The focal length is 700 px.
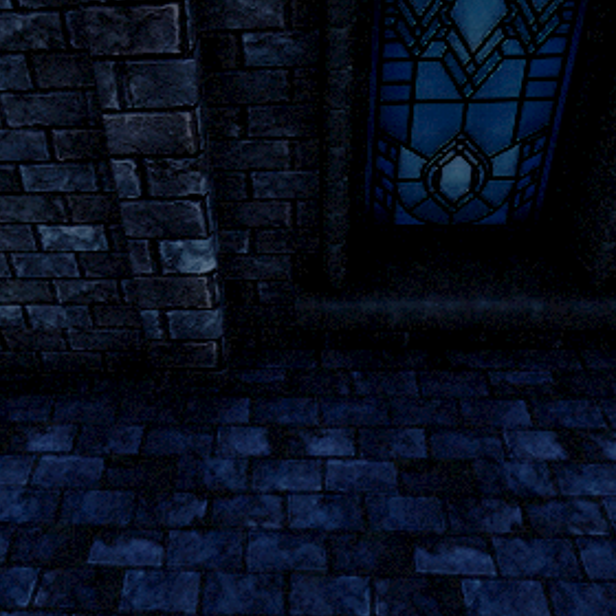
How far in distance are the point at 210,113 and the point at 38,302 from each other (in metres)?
1.47

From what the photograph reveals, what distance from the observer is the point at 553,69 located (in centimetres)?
333

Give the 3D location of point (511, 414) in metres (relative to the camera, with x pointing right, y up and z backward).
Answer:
(1.06, -0.51, -4.12)

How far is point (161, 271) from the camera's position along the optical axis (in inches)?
140

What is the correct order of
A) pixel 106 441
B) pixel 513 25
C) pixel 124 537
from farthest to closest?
pixel 106 441, pixel 124 537, pixel 513 25

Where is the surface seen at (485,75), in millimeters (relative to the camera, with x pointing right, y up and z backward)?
(853, 1137, -3342)

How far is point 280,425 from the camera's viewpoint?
13.3ft

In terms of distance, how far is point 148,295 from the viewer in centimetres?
367

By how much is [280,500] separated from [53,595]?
1.11 m

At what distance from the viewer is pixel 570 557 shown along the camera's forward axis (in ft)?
11.9

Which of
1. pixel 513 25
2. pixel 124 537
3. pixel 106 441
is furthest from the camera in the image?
pixel 106 441

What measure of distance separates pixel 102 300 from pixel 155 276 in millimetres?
412

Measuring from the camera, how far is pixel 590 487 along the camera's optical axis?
385cm

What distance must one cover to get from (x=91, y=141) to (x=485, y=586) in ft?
8.61

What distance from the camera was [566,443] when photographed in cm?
401

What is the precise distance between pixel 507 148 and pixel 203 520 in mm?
2387

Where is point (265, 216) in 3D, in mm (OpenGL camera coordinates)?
(-233, 494, -3648)

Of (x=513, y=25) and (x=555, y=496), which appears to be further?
(x=555, y=496)

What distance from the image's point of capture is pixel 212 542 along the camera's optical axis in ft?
11.8

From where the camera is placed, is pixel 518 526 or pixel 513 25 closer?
pixel 513 25

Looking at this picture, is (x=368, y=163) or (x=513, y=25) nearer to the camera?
(x=513, y=25)

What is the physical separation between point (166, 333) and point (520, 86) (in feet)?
7.30

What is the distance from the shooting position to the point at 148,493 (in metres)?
3.76
